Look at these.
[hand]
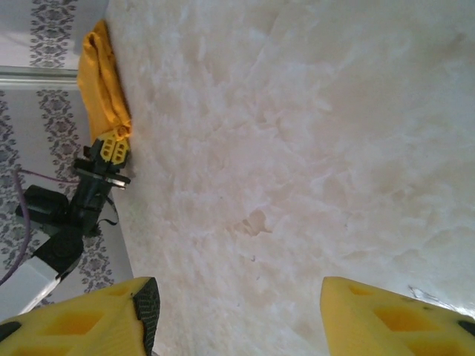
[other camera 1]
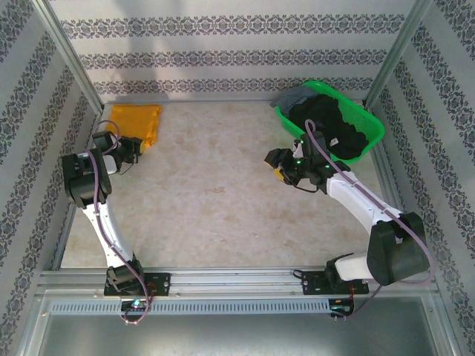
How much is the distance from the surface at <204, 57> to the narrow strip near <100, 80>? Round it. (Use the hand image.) about 29 centimeters
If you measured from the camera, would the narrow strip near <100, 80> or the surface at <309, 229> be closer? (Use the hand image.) the surface at <309, 229>
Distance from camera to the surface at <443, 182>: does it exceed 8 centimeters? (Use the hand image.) yes
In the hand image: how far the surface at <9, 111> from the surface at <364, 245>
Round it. about 81 centimeters
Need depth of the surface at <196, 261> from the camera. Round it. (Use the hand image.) about 44 centimeters
